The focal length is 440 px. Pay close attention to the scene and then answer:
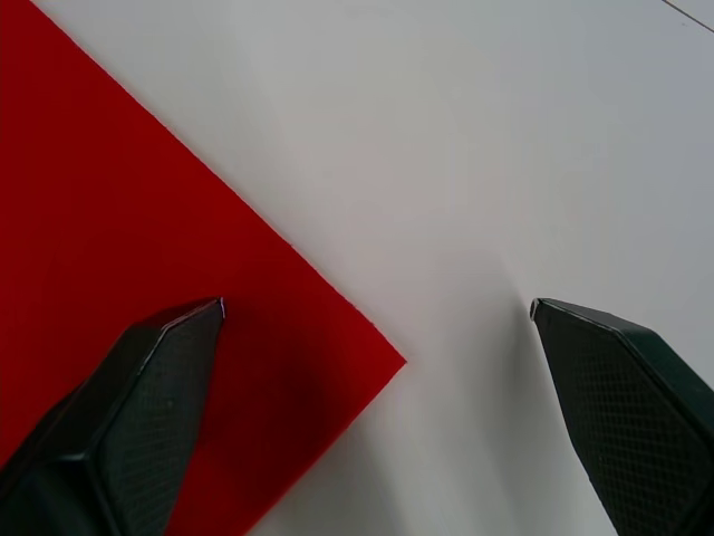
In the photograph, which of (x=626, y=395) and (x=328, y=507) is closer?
(x=626, y=395)

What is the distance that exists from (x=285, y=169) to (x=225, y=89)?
2.8 cm

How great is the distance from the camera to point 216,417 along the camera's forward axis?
90 millimetres

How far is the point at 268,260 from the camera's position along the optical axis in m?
0.105

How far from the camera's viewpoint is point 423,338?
0.102m

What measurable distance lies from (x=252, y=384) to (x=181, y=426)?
0.022 m

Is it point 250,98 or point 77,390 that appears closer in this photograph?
point 77,390

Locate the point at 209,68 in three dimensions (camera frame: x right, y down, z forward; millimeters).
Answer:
(-39, -52, 117)

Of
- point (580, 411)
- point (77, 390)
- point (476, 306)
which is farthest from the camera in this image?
point (476, 306)

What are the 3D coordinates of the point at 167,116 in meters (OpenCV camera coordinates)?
(-0.049, -0.038, 0.113)

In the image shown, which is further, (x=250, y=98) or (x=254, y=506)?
(x=250, y=98)

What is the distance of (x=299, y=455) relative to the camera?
0.305 ft

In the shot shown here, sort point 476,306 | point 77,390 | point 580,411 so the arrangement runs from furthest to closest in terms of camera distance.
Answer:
point 476,306
point 580,411
point 77,390

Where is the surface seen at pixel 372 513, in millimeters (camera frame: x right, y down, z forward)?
(3, 53, 92)

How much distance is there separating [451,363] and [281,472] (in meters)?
0.044

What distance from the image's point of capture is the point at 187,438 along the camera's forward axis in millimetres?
77

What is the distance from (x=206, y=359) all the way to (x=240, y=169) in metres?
0.049

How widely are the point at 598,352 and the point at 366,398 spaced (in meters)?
0.048

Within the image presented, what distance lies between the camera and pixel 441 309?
0.343 feet

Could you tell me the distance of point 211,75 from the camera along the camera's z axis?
116 mm

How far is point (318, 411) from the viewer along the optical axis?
0.096m

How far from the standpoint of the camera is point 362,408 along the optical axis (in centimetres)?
9.7

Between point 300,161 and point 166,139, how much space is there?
3.6 cm
